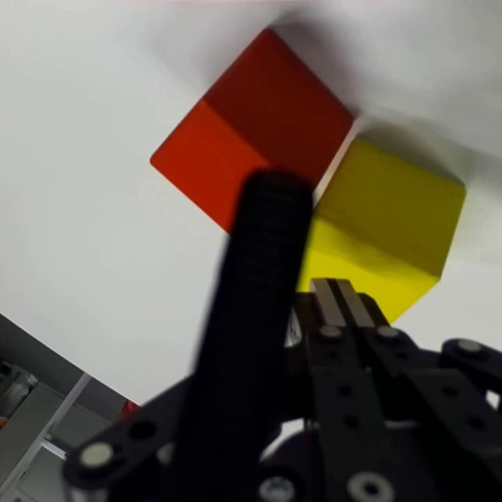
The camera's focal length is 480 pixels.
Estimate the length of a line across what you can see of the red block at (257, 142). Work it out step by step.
Physical size: about 6.9 cm
Opposite edges: (199, 207), (316, 77)
Size in the image = sqrt((316 - 199)^2 + (207 - 77)^2) = 175 px
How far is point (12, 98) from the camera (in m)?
0.300
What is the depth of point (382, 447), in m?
0.079
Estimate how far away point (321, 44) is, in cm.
17.7
